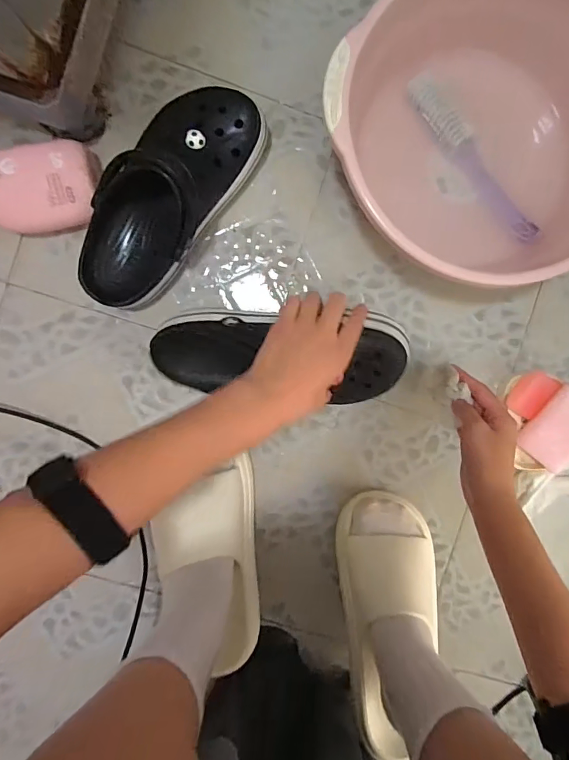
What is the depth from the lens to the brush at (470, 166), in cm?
50.3
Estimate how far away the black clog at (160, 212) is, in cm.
46.0
